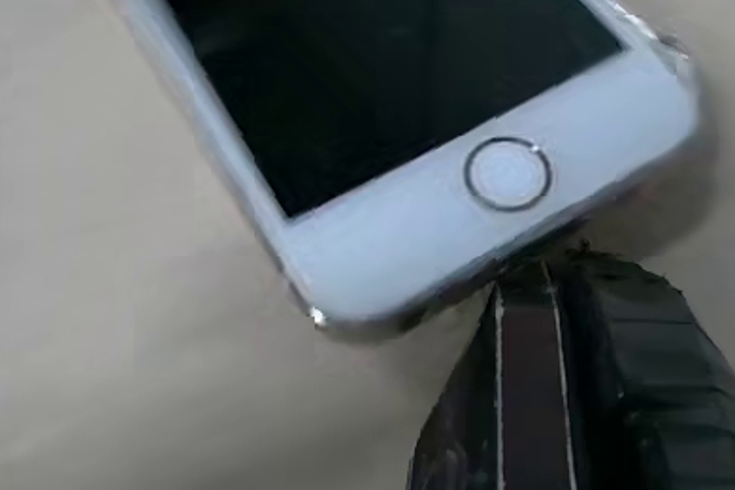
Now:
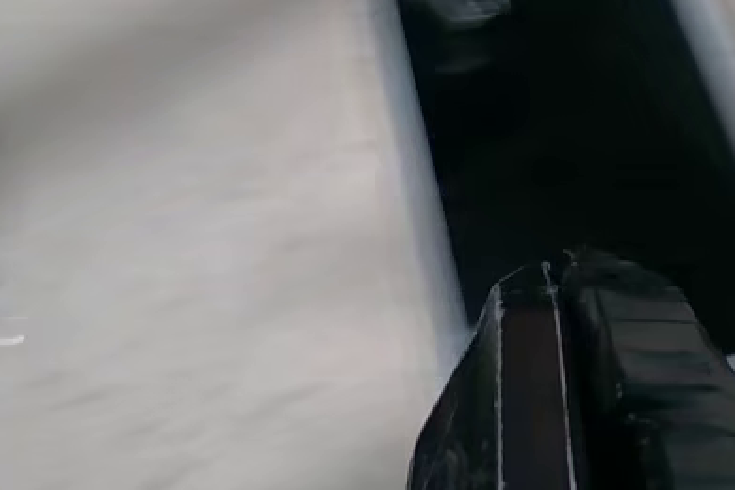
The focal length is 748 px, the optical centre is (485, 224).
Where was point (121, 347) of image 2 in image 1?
out of view
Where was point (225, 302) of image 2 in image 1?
out of view
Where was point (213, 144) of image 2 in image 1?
out of view
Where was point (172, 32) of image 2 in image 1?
out of view
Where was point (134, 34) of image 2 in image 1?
out of view
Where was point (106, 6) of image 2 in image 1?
out of view
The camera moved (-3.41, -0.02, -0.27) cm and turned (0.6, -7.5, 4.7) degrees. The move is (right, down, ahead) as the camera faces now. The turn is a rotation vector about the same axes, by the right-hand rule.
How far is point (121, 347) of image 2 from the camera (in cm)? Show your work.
In image 1: out of view, so can't triangulate
Depth by eye: about 12.0 cm
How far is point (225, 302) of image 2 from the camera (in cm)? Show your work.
In image 1: out of view, so can't triangulate
Depth by eye: about 12.0 cm
